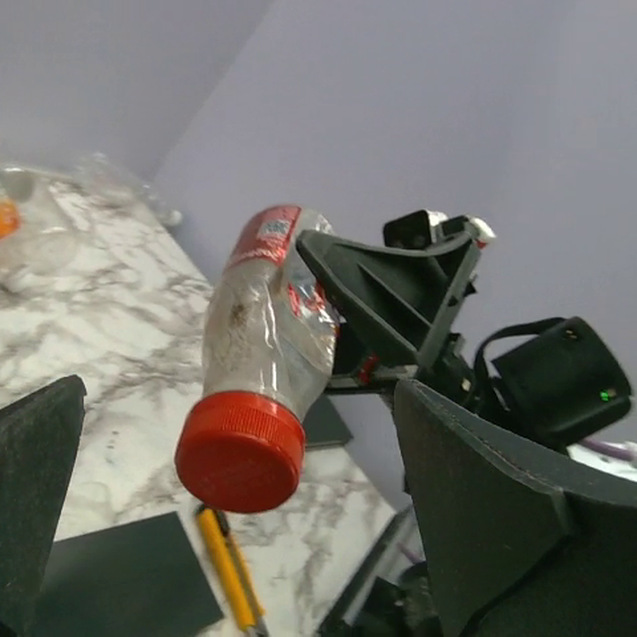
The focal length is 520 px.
lateral offset of the red-capped bottle from the gripper fingers?
Estimate: 1.0 centimeters to the right.
With 7 centimeters more along my pointing direction, would I still be short of the red-capped bottle? (yes/no)
no
